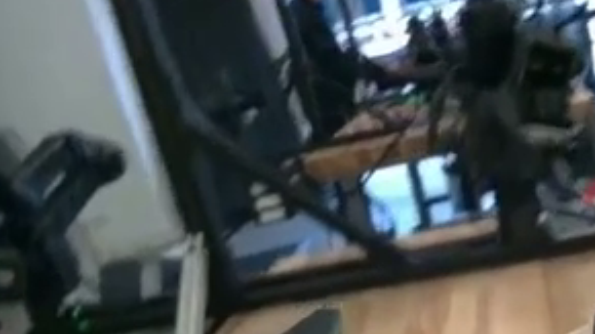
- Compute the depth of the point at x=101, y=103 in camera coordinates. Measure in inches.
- 162.0 in
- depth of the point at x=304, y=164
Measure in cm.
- 186.8 cm
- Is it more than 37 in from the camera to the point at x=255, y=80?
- yes
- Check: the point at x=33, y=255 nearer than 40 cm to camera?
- no
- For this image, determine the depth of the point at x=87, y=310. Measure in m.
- 0.952 m
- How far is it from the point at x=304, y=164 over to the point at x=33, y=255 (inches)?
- 41.2 in
